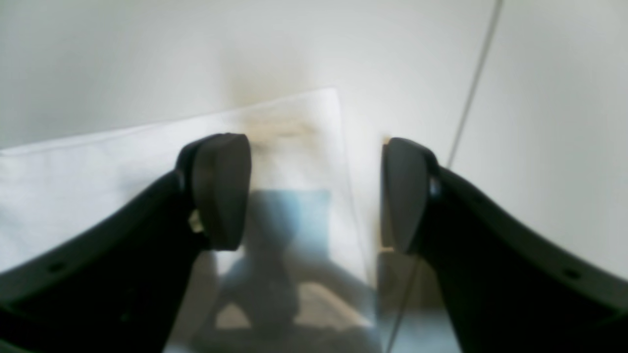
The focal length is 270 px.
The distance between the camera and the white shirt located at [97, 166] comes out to 11.6cm.
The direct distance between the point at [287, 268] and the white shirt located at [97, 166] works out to 9.4cm.
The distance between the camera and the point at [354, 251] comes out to 11.7cm.
